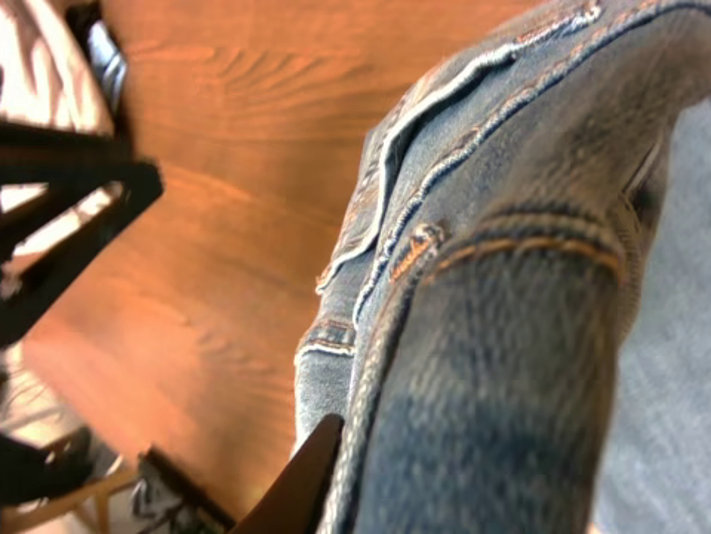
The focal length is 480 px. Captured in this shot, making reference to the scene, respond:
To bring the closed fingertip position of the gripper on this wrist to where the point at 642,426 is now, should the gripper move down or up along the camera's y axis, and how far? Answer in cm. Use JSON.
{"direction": "down", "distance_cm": 5.7}

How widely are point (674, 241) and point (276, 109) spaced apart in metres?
0.320

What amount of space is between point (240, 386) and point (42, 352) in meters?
0.499

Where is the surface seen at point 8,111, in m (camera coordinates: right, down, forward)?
(-0.356, -0.159, 0.504)

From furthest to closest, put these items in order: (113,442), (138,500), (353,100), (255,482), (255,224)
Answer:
(113,442) → (138,500) → (255,482) → (255,224) → (353,100)

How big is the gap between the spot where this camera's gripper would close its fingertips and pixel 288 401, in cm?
38.4

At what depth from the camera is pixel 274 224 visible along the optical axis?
440 millimetres

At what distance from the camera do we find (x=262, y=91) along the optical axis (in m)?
0.427

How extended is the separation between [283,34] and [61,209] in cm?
27.5

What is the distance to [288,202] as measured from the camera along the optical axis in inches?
16.78

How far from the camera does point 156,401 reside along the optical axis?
606mm

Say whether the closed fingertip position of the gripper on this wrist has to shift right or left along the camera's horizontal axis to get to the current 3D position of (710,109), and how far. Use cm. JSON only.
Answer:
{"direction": "right", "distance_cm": 15.9}

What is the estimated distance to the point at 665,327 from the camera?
0.252m

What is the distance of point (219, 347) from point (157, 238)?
149mm

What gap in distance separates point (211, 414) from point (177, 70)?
0.367m

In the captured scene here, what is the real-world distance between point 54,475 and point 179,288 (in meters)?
1.768

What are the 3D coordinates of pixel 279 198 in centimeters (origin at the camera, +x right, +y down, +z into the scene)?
(-6.7, -6.1, 43.2)

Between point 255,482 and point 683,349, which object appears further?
point 255,482

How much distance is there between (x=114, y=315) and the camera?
25.12 inches

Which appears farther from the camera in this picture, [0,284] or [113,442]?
[113,442]

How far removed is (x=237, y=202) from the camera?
465mm

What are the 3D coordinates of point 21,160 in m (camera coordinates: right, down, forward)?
(-0.102, -0.033, 0.151)

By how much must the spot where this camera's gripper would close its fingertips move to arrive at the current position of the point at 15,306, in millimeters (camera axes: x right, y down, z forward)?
(-115, -22, 67)

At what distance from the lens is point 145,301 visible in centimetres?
58.8

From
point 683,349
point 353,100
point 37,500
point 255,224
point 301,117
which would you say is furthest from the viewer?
point 37,500

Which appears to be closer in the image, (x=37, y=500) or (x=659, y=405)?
(x=659, y=405)

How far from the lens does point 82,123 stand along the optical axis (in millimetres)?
516
